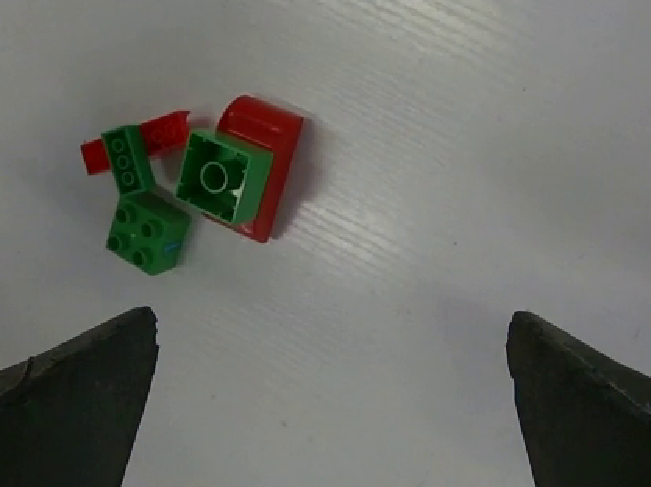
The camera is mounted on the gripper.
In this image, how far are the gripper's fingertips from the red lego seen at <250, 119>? around 14.8 centimeters
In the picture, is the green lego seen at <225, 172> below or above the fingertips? above
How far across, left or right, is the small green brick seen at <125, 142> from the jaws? 10.1 centimeters to the left
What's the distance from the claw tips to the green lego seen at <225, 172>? around 12.5 centimeters
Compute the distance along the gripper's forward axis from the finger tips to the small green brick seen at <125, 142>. around 14.0 centimeters
